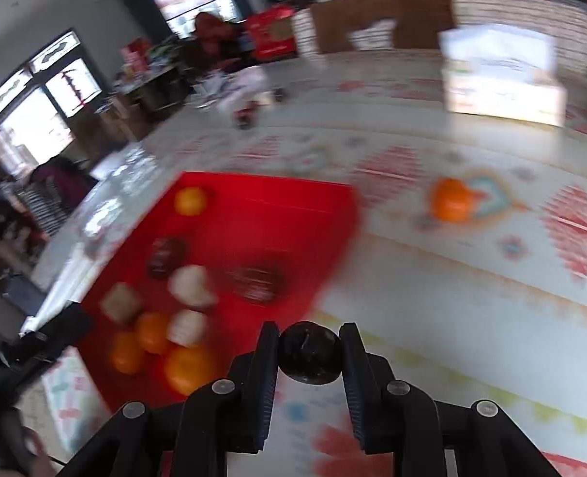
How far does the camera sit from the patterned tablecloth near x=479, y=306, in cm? ~15 cm
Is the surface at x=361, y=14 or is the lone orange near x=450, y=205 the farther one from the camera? The surface at x=361, y=14
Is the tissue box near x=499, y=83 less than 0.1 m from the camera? No
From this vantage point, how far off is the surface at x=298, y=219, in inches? ~10 in
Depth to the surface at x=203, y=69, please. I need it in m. ~2.97 m
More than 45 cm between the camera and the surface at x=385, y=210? No
